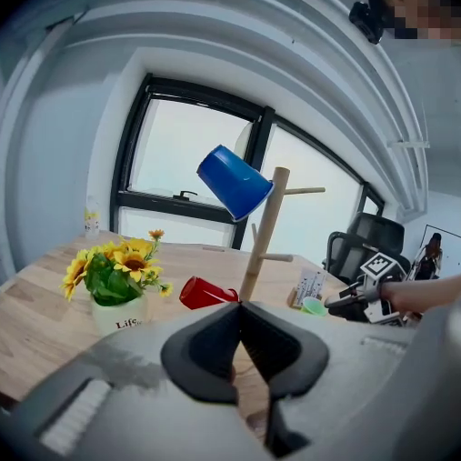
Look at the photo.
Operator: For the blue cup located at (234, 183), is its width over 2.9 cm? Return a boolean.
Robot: true
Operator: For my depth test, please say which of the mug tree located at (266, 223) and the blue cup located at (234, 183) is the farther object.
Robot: Between the mug tree located at (266, 223) and the blue cup located at (234, 183), the one lying at greater depth is the mug tree.
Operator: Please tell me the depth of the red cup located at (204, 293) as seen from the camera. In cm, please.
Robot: From where the picture was taken, the red cup located at (204, 293) is about 19.0 cm away.
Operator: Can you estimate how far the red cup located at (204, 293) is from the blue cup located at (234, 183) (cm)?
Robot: A straight line from the blue cup located at (234, 183) to the red cup located at (204, 293) would be 15.8 cm long.
